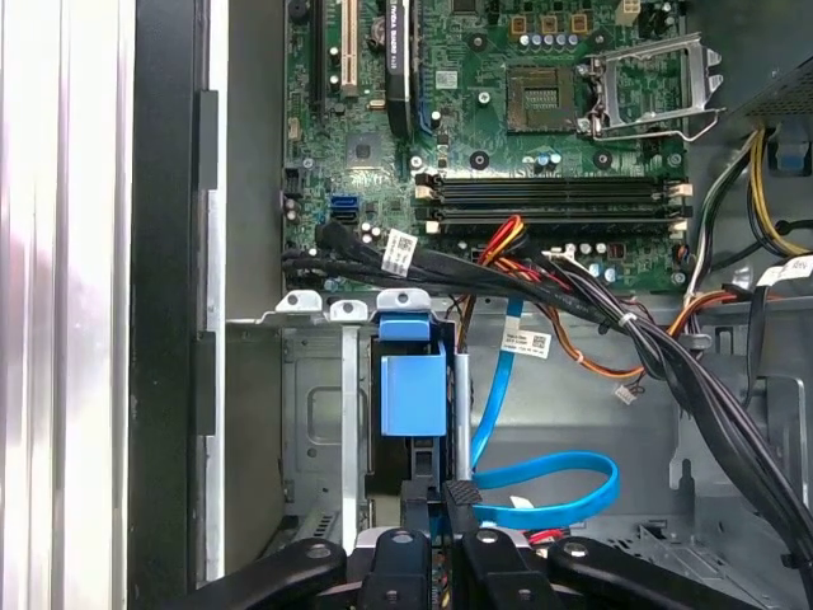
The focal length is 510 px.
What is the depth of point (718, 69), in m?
0.280
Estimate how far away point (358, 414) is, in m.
0.169
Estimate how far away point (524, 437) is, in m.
0.318
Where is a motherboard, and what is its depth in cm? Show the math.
Pixel: (441, 117)
Endpoints: (286, 146), (684, 146)
Size in pixels = 684 − 286 = 398 px
True size ≈ 24.3 cm
Depth = focal length × true size / size in pixels = 510 × 24.3 / 398 = 31.1 cm
